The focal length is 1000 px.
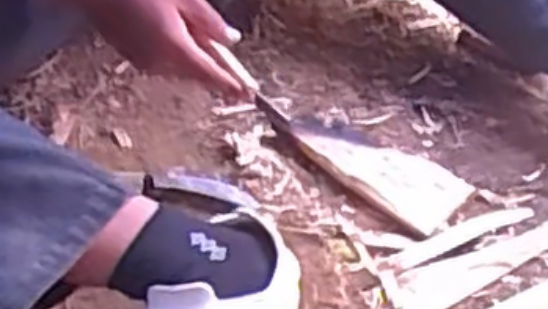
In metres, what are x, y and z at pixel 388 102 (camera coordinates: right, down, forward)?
(0.126, -0.057, 1.089)

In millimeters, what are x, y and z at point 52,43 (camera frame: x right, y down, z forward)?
(-233, -119, 1094)

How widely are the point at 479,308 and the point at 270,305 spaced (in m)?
0.185

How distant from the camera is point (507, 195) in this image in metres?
0.995

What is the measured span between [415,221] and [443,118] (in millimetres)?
170

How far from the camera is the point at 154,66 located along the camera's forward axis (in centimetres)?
91.1

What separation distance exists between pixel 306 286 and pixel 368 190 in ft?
0.450

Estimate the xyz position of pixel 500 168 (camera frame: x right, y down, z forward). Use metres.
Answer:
(0.237, 0.015, 1.029)

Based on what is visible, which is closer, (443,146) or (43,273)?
(43,273)

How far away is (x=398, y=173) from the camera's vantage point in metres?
0.998

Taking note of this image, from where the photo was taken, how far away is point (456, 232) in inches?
37.24

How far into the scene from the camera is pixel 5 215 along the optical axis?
747mm

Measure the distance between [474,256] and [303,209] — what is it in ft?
0.560

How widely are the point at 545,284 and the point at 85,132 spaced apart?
1.626 feet

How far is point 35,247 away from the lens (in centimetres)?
74.4

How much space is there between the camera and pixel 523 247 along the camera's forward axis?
0.929 metres

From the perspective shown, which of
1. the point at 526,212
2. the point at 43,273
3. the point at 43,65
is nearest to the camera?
the point at 43,273

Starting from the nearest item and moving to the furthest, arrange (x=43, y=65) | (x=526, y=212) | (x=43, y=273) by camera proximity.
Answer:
1. (x=43, y=273)
2. (x=526, y=212)
3. (x=43, y=65)

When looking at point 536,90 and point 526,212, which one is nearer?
point 526,212

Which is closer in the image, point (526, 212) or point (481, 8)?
point (526, 212)

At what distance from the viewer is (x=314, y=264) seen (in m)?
0.912

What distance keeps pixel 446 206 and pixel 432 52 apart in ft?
0.861

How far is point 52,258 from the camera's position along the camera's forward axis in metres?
0.740
